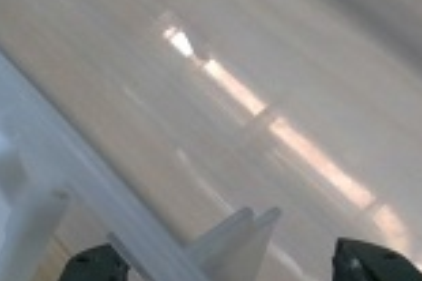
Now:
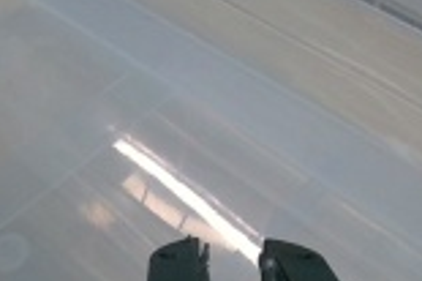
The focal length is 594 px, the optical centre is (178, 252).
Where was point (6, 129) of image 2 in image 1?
out of view
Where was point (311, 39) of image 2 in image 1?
out of view
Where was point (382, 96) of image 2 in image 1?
out of view
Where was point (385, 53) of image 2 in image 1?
out of view
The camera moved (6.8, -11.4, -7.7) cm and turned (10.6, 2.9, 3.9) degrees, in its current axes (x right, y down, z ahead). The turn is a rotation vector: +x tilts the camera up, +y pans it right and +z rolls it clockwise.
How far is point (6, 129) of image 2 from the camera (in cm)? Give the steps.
In image 1: out of view, so can't triangulate
Depth by eye ≈ 39.9 cm
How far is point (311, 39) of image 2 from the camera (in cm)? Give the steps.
In image 1: out of view, so can't triangulate
Depth by eye ≈ 44.3 cm
